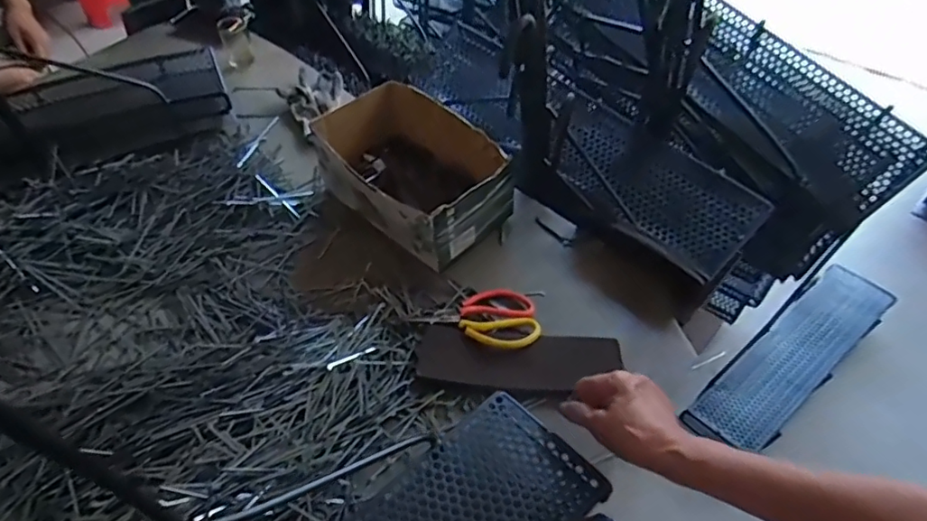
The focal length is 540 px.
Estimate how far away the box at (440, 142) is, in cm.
83.5
